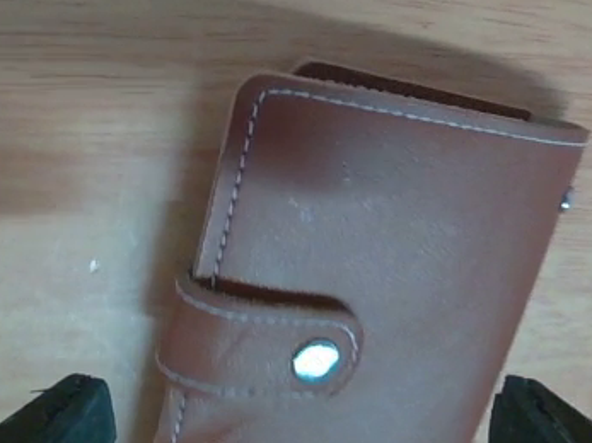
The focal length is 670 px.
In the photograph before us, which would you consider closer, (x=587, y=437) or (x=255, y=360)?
(x=587, y=437)

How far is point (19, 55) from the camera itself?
10.8 cm

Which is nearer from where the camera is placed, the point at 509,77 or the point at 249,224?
the point at 249,224

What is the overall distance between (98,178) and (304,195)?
3.8 cm

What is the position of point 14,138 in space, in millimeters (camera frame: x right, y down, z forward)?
(-48, -14, 113)

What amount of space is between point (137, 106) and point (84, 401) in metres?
0.052

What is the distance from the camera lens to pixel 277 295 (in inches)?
4.93

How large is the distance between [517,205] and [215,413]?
0.240 feet

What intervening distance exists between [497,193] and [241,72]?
0.183ft

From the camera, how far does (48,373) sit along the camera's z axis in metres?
0.134

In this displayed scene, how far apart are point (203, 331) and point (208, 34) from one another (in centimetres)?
5.3

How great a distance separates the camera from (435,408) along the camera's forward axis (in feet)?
0.496

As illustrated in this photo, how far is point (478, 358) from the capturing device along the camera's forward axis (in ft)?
0.493

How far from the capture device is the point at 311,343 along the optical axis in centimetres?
12.9

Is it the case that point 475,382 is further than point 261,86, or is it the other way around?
point 475,382

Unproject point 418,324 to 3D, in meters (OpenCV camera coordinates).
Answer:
(0.025, 0.021, 0.139)

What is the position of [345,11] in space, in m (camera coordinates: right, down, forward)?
(0.009, -0.039, 0.122)

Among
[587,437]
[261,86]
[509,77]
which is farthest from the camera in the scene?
[509,77]

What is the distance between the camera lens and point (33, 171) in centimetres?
11.6

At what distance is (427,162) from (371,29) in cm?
2.8

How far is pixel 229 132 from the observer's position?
0.113 m

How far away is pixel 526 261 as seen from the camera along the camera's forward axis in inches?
5.68

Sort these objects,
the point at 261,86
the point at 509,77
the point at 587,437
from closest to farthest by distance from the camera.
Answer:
the point at 587,437 → the point at 261,86 → the point at 509,77
